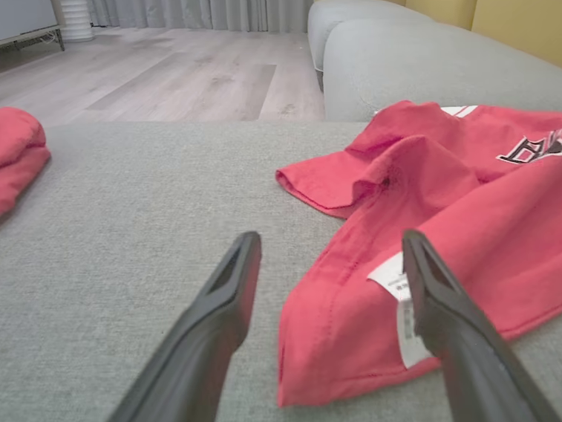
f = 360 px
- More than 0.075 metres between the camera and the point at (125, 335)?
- Yes
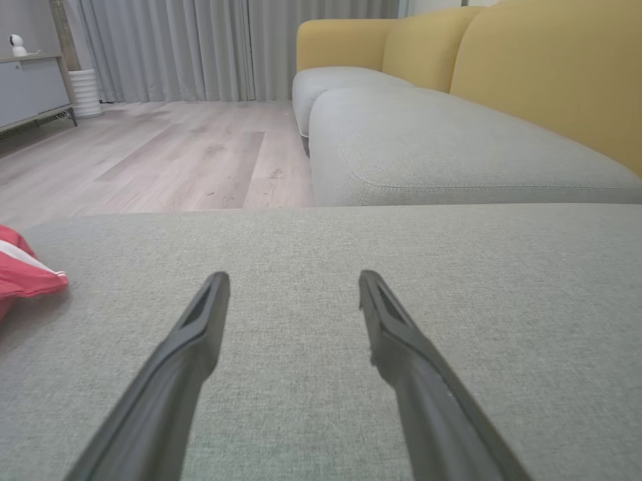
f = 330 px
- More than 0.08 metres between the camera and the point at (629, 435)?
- Yes
